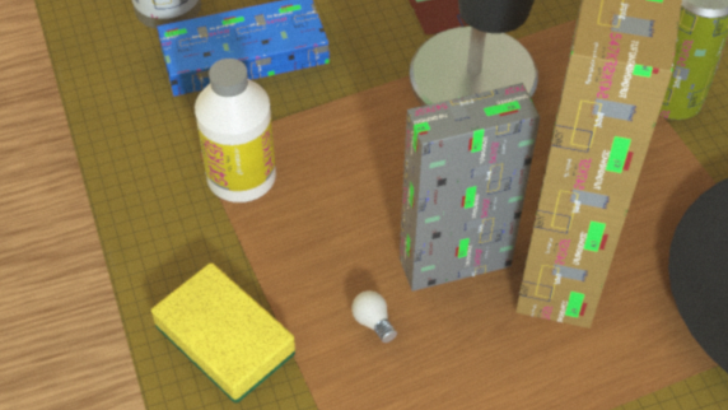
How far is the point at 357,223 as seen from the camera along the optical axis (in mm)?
1002

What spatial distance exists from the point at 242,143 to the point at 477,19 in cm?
21.3

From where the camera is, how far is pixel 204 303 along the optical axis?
921 mm

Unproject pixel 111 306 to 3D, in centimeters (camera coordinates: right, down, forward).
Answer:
(-43.7, 17.5, 201.3)

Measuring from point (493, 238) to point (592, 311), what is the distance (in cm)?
9.5

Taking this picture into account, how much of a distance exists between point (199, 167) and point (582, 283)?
0.35 m

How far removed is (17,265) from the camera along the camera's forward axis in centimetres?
206.2

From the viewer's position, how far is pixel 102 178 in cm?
103.2

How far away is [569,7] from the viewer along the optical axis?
116.0cm

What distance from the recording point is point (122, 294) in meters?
0.96

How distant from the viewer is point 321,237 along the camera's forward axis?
0.99m

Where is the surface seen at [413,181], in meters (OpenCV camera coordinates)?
(0.036, -0.017, 0.864)

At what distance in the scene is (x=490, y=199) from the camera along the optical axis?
888 millimetres
